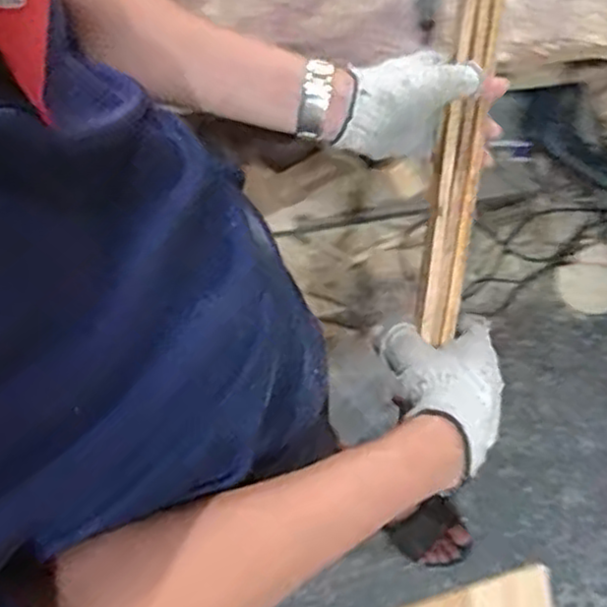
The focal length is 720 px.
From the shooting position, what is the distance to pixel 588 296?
4.433 ft

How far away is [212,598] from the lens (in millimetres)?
372

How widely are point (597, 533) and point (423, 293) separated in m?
0.93

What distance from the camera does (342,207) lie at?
1.29m

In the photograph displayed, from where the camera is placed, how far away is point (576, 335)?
1.34m

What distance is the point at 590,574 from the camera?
1.24 metres

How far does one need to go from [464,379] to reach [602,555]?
3.112ft

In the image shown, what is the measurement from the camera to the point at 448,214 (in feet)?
1.79

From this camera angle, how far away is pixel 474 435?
1.506ft

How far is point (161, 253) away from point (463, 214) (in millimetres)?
279

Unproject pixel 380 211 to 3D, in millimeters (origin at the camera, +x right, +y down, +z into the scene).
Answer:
(142, -168, 1278)

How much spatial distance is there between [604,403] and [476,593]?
0.80 meters

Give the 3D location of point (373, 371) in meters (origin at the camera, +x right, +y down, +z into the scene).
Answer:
(0.142, 0.127, 1.397)

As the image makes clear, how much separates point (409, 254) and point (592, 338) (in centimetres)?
39.4

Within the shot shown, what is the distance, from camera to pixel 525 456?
1.30 metres

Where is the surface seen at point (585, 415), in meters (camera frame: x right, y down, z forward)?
(0.534, 0.211, 1.308)

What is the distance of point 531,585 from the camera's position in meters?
0.68

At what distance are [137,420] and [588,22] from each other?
0.63 metres
